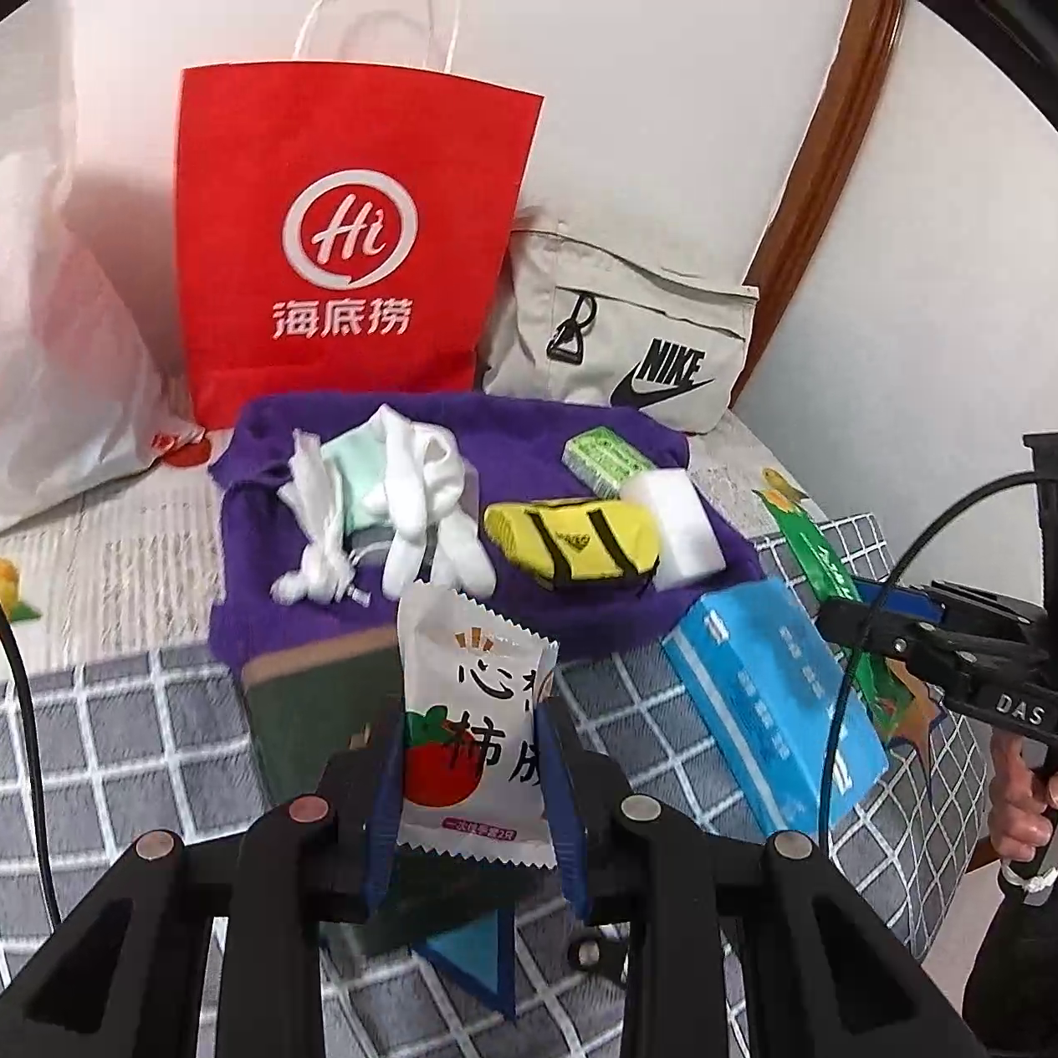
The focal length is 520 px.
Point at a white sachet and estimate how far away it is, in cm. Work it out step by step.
Location: (472, 712)
Opposite edges: (405, 724), (534, 724)
Size in pixels = 534 − 405 = 129 px
Actual size ≈ 3.0 cm
Depth = focal length × actual size ÷ size in pixels = 520 × 3.0 ÷ 129 = 12.1 cm
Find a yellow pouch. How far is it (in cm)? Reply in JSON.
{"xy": [573, 540], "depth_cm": 32.2}
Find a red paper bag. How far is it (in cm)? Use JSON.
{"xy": [355, 243], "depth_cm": 27.1}
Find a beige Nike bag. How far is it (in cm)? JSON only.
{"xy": [631, 344], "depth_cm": 39.9}
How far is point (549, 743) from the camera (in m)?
0.105
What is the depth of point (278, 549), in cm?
26.9
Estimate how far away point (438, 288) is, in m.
0.319
